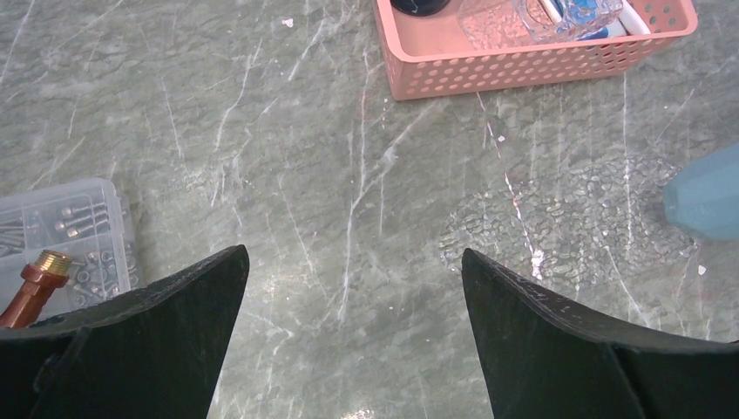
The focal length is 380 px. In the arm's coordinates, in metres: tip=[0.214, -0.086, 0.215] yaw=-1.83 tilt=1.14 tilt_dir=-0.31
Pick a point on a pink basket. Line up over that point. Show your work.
Pink basket: at (435, 65)
Where the gripper would land: (338, 286)
Gap right in the image ~ 0.074 m
Gap up in the image ~ 0.182 m
Image right, in the arm's axes = (cos(yaw), sin(yaw)) = (cos(-1.83), sin(-1.83)) = (-0.256, -0.967)
Image up, in the arm's axes = (-sin(yaw), cos(yaw)) = (0.967, -0.256)
Move = gap right * image right + gap up * image up = 0.074 * (-0.256, -0.967) + 0.182 * (0.967, -0.256) = (0.157, -0.118) m
Goal = tip + move = (0.214, -0.086) + (0.157, -0.118) = (0.371, -0.204) m
Distance to move = sqrt(0.157**2 + (-0.118)**2) = 0.196 m
Lined up before the move (within 0.02 m)? 0.196 >= 0.02, so no
